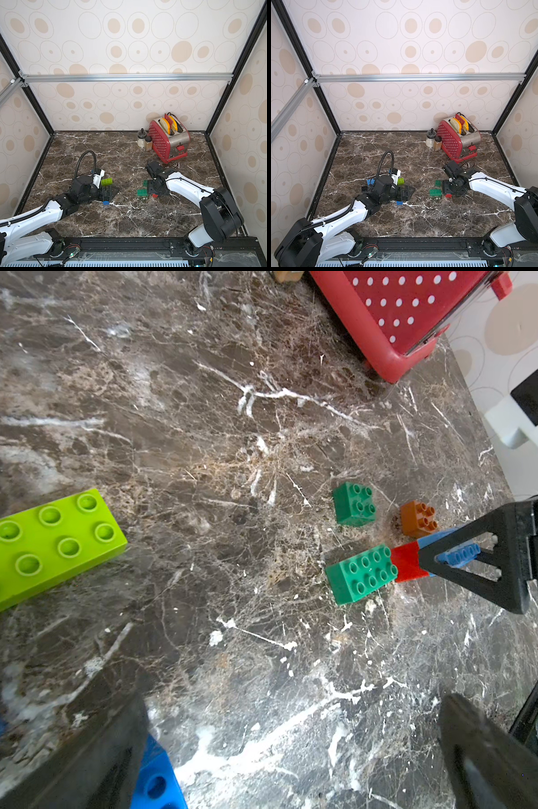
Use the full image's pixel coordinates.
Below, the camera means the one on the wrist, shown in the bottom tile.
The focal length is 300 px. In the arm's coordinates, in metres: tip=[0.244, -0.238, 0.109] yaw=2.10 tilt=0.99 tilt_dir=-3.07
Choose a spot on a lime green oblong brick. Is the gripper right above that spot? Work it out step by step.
Lime green oblong brick: at (25, 550)
Spot straight below the gripper: (191, 691)
Error right in the picture ≈ -0.087 m
Error up in the picture ≈ 0.057 m
Picture right, in the arm's axes = (cos(yaw), sin(yaw)) = (cos(2.10), sin(2.10)) = (-0.505, 0.863)
Picture up, in the arm's axes = (-sin(yaw), cos(yaw)) = (-0.863, -0.505)
Move = error right × picture right + error up × picture up = -0.087 × (-0.505, 0.863) + 0.057 × (-0.863, -0.505) = (-0.005, -0.104) m
Target = tip + move = (0.244, -0.238) + (-0.005, -0.104) = (0.239, -0.342) m
Distance to move = √((-0.005)² + (-0.104)²) = 0.104 m
Lined up (within 0.02 m)? 0.104 ≥ 0.02, so no
